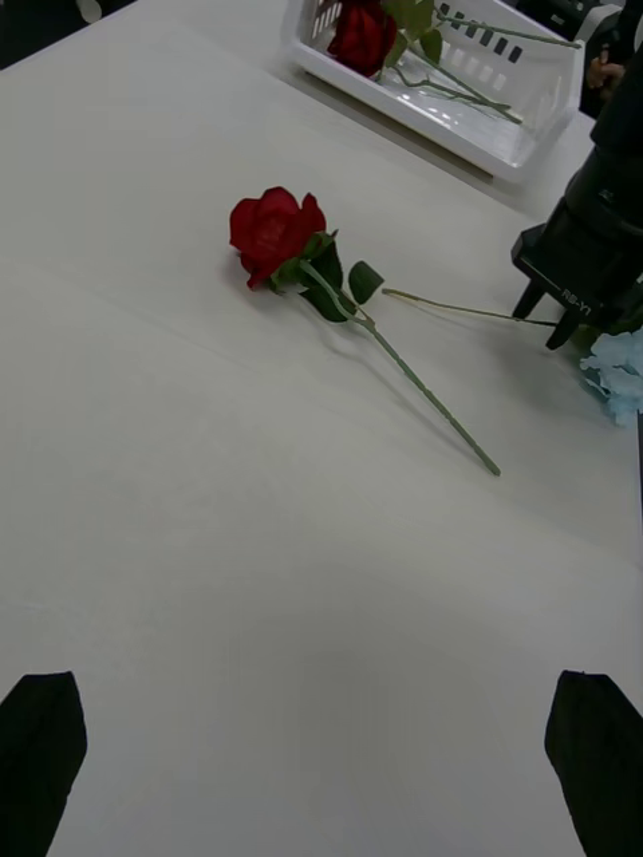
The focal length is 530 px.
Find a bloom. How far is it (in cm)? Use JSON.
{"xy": [267, 233], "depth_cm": 42.9}
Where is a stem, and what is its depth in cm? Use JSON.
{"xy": [308, 269], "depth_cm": 44.8}
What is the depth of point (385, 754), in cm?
30.8
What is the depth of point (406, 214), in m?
0.594
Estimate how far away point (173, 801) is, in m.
0.265
